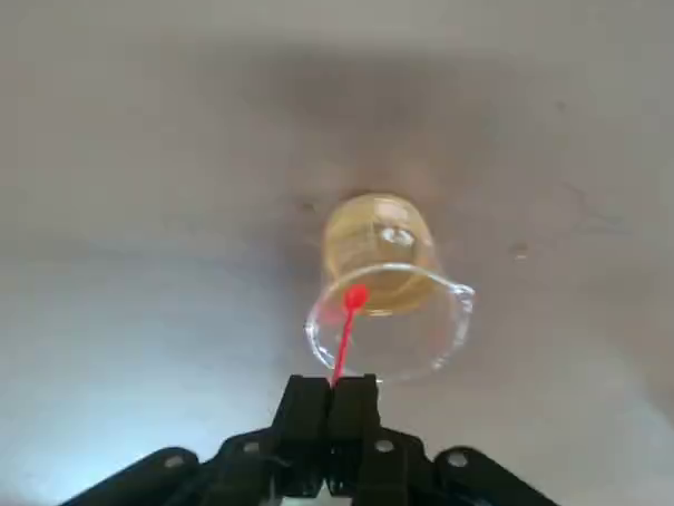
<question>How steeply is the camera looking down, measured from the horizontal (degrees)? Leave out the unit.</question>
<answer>59</answer>
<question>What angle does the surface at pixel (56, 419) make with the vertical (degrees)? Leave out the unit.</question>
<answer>90</answer>
